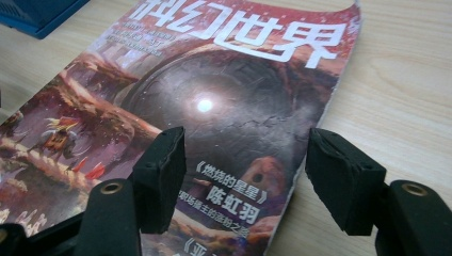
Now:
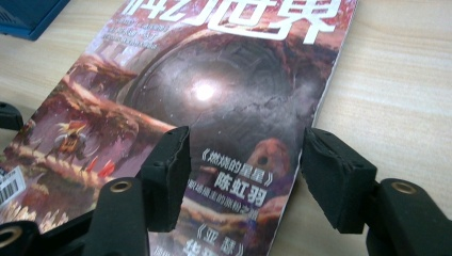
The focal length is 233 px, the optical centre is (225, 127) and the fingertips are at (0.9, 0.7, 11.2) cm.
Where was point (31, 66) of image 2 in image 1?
[33, 66]
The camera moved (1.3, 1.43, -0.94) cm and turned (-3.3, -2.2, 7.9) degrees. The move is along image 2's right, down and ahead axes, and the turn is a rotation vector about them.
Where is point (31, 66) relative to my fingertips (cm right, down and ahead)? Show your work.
In image 1: (33, 66)
Lens distortion: small
Without the rotation = (33, 66) rotated by (3.3, 2.2, -7.9) degrees = (38, 80)
Parallax in y = 80 − 66 = 14 px
Pixels from centre = 80 − 127 = -47 px
Depth = (focal length × move down − pixels from centre × move ahead) / parallax = (233 × 1.43 − (-47) × (-0.94)) / 14 = (333.19 − 44.18) / 14 = 289.01 / 14 = 20.6 cm
Right of the camera ≈ -17.4 cm
Down from the camera ≈ -5.5 cm
Offset = (right, down, depth) − fingertips = (-17.4, -5.5, 20.6) − (0.9, 0.7, 11.2) = (-18.3, -6.2, 9.4) cm
Would the fingertips close on that exact spot? no
